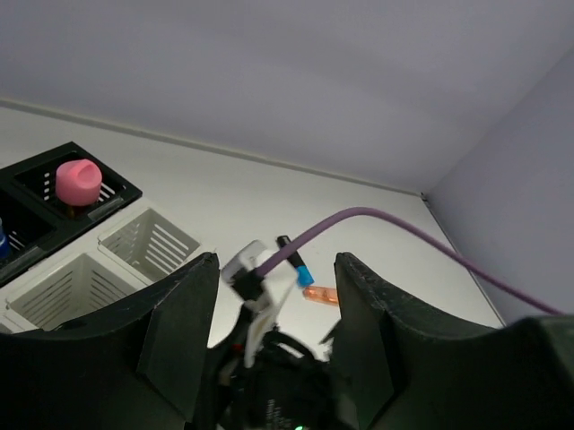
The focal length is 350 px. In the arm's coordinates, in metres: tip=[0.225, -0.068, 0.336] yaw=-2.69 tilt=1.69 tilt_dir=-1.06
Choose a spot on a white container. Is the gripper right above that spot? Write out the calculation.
White container: pixel (135, 255)
Going straight down, the gripper lands: below the picture
Gap right in the picture ≈ -0.075 m
Gap up in the picture ≈ 0.194 m
Picture right, in the arm's axes = (cos(yaw), sin(yaw)) = (cos(-2.69), sin(-2.69)) = (-0.900, -0.436)
Picture up, in the arm's axes = (-sin(yaw), cos(yaw)) = (0.436, -0.900)
Move = gap right * picture right + gap up * picture up = -0.075 * (-0.900, -0.436) + 0.194 * (0.436, -0.900) = (0.152, -0.142) m
New position = tip + move = (0.225, -0.068) + (0.152, -0.142) = (0.377, -0.210) m
Length of the move = sqrt(0.152^2 + (-0.142)^2) = 0.208 m
Lined up (within 0.02 m)? 0.208 >= 0.02, so no
